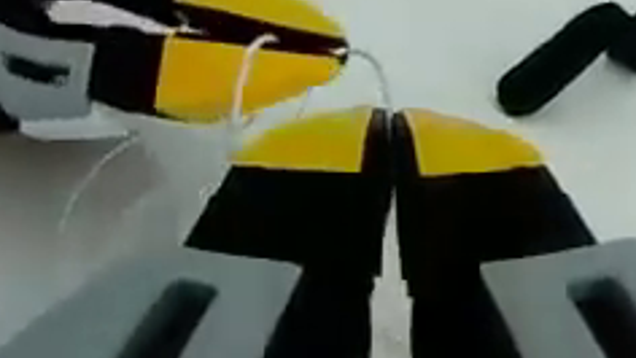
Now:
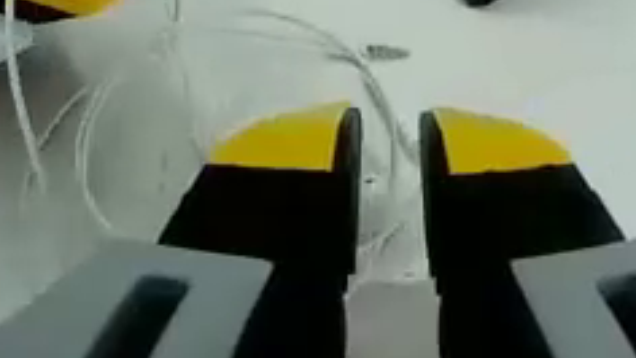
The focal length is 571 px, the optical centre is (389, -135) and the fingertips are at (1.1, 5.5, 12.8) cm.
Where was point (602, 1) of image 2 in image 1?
[619, 128]
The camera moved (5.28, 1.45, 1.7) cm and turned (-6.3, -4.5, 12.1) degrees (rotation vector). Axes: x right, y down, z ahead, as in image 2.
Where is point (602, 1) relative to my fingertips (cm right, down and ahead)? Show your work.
Match in image 1: (619, 128)
Lens distortion: too large to triangulate
Depth by eye ≈ 18.1 cm
Right of the camera ≈ 7.3 cm
Down from the camera ≈ 4.6 cm
From the fingertips = (right, down, depth) - fingertips = (7.3, 4.6, 18.1) - (1.1, 5.5, 12.8) = (6.2, -0.9, 5.3) cm
Between the fingers? no
